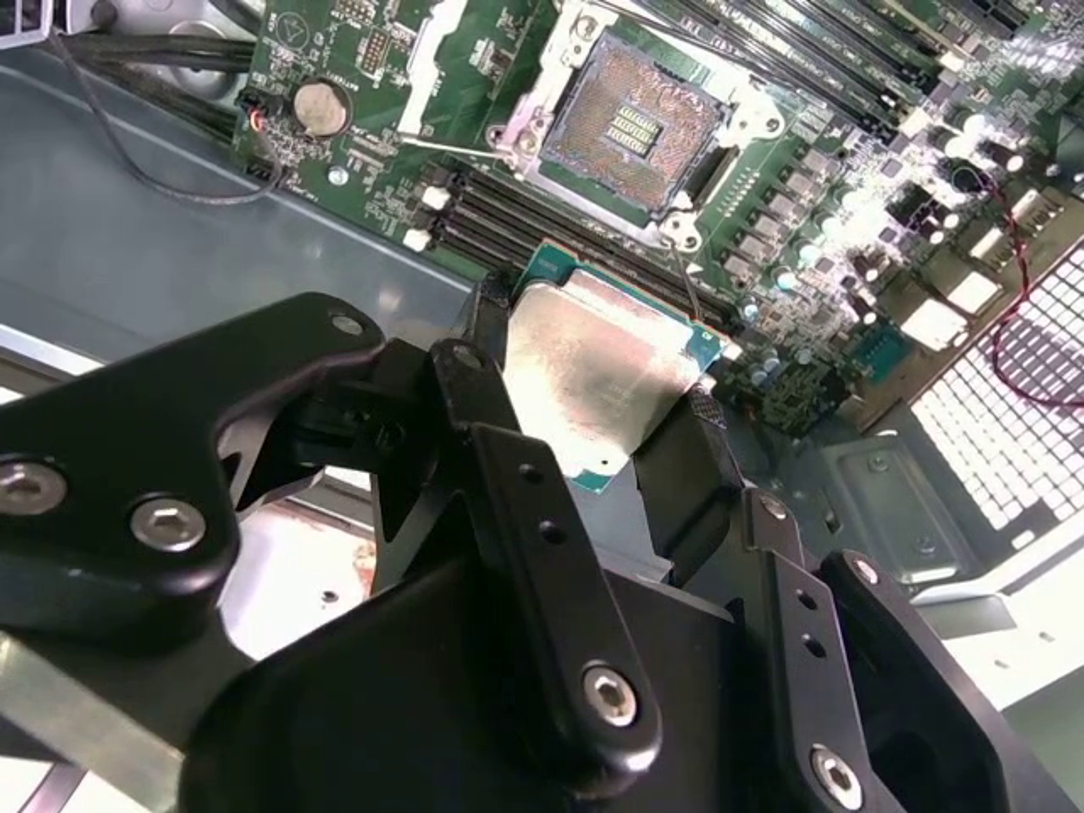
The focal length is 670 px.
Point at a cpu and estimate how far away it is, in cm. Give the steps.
Pixel: (585, 348)
Edge pixels: (506, 327), (663, 418)
Size in the image = sqrt((663 - 506)**2 + (418 - 327)**2) = 181 px
Real size ~ 4.1 cm
Depth = focal length * real size / size in the image = 670 * 4.1 / 181 = 15.2 cm
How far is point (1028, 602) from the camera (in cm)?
21.9
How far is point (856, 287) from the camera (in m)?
0.303
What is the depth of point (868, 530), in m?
0.257
